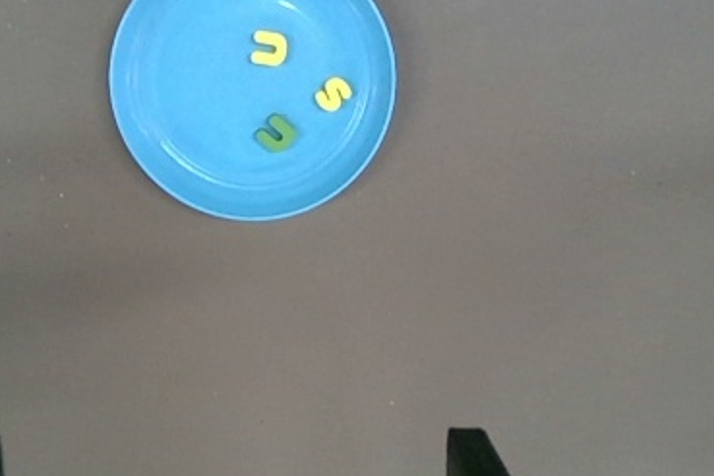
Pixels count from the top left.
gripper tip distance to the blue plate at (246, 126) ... 0.391 m.
